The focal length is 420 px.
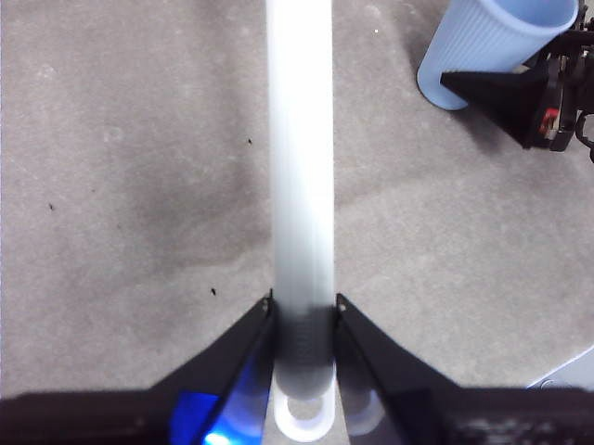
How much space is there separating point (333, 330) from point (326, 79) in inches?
2.71

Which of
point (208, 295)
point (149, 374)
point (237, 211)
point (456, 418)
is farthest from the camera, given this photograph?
point (237, 211)

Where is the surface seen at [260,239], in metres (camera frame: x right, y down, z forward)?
(-0.032, 0.012, 0.307)

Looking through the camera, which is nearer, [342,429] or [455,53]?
[342,429]

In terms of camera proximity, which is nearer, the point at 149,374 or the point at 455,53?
the point at 149,374

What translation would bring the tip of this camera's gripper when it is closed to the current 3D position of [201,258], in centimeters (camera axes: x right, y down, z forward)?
(-7.2, -0.2, 16.2)

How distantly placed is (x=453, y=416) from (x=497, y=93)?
1.044 ft

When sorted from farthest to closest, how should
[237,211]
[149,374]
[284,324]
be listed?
[237,211] → [149,374] → [284,324]

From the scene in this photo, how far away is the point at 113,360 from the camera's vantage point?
0.867 ft

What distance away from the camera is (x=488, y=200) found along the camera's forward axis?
35.4 cm

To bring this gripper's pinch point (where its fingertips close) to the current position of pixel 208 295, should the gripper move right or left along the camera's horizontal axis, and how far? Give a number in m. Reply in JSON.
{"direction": "left", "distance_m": 0.065}

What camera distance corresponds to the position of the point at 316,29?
4.25 inches

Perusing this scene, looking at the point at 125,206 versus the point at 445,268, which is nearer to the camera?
the point at 125,206

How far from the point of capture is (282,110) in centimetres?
11.1

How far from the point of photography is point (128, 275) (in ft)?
0.926

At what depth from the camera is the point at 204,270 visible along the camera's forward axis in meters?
0.293

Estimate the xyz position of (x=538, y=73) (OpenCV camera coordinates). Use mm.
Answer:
(165, -106, 298)

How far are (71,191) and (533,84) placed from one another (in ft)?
1.090

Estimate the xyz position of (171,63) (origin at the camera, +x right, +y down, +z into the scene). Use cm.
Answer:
(-10.7, -12.9, 34.1)

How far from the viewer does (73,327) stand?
26.6 centimetres

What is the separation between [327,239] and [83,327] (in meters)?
0.219

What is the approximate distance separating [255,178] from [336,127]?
3.29 inches

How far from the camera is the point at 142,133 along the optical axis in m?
0.317

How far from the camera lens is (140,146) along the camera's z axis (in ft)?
1.029

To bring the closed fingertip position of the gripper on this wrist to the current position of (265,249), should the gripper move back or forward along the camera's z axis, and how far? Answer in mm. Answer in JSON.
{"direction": "forward", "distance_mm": 173}

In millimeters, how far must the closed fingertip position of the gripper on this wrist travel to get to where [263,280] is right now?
168

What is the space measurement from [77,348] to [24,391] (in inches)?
1.42
